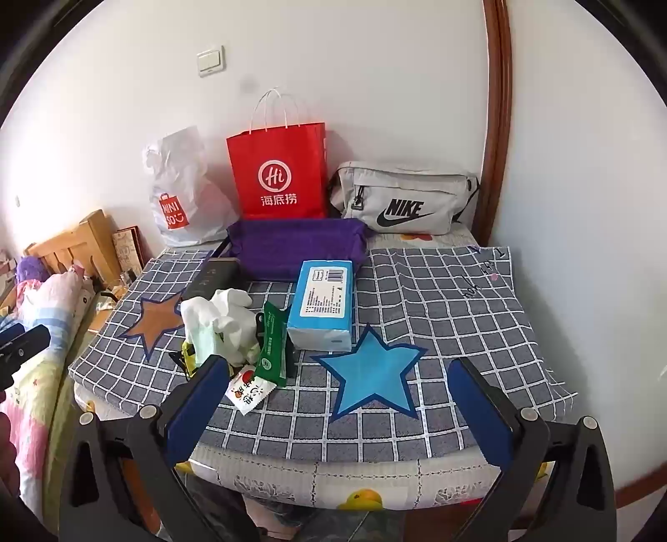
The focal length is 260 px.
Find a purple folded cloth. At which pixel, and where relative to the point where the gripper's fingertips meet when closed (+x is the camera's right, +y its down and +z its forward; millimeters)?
(296, 246), offset (-101, -125, 472)

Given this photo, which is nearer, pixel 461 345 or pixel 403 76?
pixel 461 345

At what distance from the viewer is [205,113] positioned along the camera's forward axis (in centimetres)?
55.2

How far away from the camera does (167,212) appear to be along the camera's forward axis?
0.548 m

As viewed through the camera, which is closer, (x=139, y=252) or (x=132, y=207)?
(x=132, y=207)

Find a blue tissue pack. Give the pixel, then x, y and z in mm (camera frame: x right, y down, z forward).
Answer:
(325, 302), at (-19, 28, 379)

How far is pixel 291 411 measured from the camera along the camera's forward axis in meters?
0.307

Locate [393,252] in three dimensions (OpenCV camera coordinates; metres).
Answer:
(0.124, -0.072, 0.572)

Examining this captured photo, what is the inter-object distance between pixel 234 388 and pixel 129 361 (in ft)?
0.809

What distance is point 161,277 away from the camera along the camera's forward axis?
0.540 m

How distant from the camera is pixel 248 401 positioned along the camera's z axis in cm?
31.1

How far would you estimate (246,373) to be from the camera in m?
0.338

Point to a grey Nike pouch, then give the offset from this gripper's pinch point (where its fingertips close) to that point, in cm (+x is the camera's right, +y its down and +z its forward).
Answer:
[407,202], offset (16.4, -23.2, 45.7)

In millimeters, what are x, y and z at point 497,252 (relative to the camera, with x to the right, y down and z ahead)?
(399, -78, 557)

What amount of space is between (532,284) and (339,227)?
0.518 m

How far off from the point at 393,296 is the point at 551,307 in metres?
0.386

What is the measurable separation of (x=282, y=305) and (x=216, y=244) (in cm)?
32.8

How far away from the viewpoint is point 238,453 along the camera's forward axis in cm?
25.4

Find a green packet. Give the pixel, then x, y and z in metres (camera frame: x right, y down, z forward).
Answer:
(273, 346), at (-0.092, 0.089, 0.347)

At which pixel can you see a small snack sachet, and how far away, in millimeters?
(246,390), 320 millimeters

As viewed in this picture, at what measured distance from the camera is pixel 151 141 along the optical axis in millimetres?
582

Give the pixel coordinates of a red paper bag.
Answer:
[279, 171]

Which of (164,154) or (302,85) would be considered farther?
(302,85)
